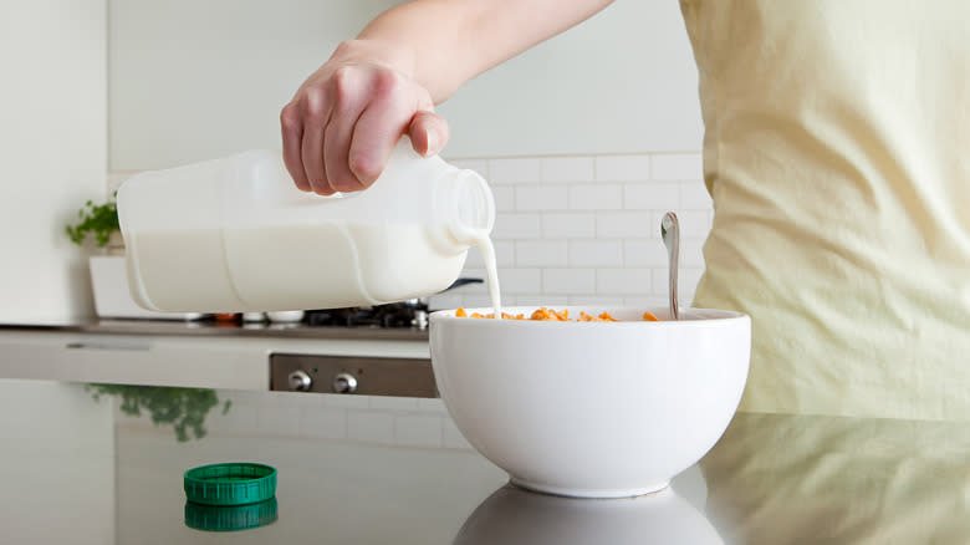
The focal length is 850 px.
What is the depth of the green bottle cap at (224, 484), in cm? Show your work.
Opposite edges: (183, 484), (277, 484)
Actual size ≈ 5.1 cm
Size in pixels = 277 - 183 = 94 px
Distance = focal length × actual size / size in pixels = 850 × 5.1 / 94 = 46.1 cm
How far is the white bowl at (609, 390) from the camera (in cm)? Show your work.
Opposite edges: (433, 374), (748, 374)
Actual size ≈ 16.9 cm
Size in pixels = 748 - 433 = 315 px
Distance = focal length × actual size / size in pixels = 850 × 16.9 / 315 = 45.6 cm
